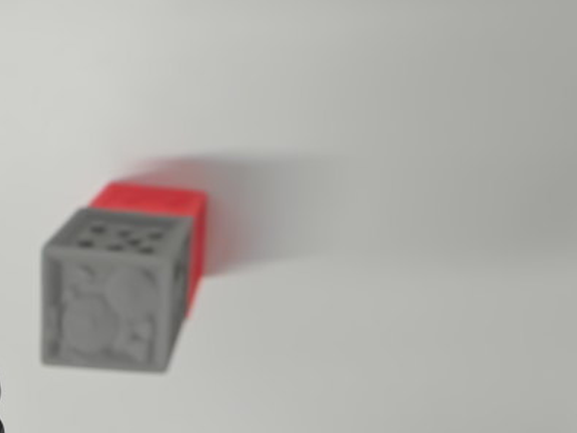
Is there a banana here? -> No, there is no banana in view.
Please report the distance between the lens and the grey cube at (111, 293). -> Roughly 12.4 inches.
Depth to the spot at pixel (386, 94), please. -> Looks like 15.4 inches.
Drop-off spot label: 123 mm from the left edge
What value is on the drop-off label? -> The drop-off label says 123 mm.
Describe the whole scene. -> A grey cube with textured sides sits in front of or on top of a red block on the left side of a plain, pale surface. A soft shadow stretches to the right, and the rest of the surface looks empty. A small dark shape is just visible at the lower left edge.
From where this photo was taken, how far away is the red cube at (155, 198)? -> Close to 15.5 inches.
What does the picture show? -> It shows a blurry view of a textured grey cube and a red block together on a plain, pale surface.
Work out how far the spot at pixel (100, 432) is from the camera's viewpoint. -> About 18.2 inches from the camera.
